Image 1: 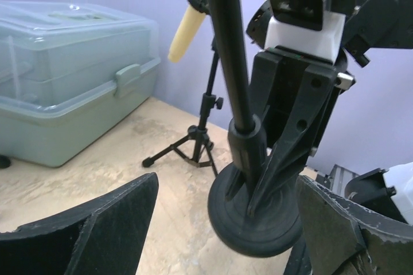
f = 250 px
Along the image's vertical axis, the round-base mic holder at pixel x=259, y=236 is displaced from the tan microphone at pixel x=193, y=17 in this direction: down.
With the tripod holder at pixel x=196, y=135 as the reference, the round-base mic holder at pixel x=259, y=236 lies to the right in the picture.
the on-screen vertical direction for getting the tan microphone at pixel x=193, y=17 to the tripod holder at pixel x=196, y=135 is down
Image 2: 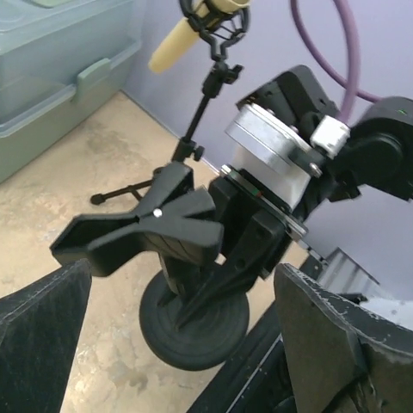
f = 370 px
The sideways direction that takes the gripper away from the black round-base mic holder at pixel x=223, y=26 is left.
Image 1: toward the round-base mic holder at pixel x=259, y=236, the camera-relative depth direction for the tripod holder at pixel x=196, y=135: closer
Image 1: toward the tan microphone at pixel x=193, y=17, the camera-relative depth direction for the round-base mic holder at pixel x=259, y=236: farther
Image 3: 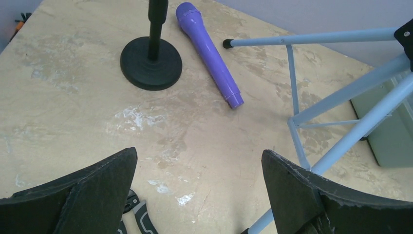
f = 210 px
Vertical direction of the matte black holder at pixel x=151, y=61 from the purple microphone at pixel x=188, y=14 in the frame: down
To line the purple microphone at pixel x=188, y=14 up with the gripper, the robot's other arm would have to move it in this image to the right.
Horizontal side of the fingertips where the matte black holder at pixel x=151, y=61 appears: left
